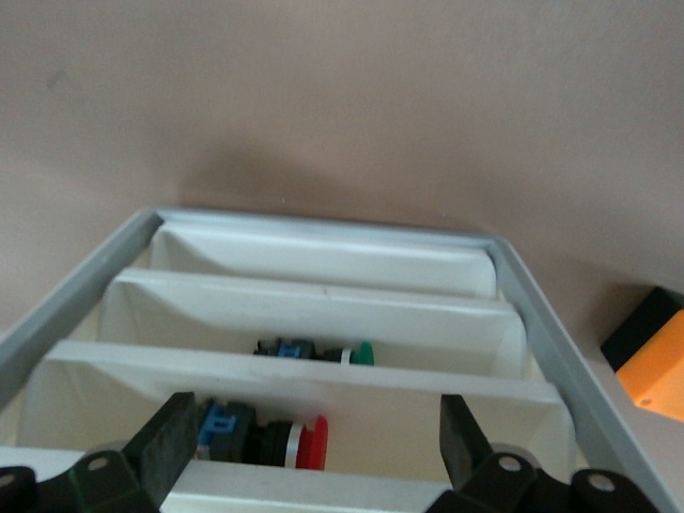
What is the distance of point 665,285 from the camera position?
1.109 feet

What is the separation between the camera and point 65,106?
0.982 feet

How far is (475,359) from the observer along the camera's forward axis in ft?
0.886

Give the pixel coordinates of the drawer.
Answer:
(321, 252)

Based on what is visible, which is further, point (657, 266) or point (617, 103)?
point (657, 266)

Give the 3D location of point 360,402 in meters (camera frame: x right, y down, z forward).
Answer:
(0.008, 0.070, 0.206)

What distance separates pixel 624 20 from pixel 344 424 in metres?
0.286

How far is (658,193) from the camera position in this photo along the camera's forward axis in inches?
11.79

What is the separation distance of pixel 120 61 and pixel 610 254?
15.38 inches

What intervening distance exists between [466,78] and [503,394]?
19.8 centimetres

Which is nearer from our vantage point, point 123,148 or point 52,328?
point 52,328

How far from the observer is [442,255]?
0.314 metres

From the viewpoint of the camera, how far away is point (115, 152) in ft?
1.031

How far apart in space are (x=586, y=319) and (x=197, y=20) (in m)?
0.381

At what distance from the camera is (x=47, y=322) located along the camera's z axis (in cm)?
20.5

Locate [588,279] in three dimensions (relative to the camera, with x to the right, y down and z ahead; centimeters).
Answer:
(20.1, 1.5, 34.0)

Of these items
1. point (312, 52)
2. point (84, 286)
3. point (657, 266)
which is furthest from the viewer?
point (657, 266)

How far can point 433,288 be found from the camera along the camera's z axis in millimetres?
324
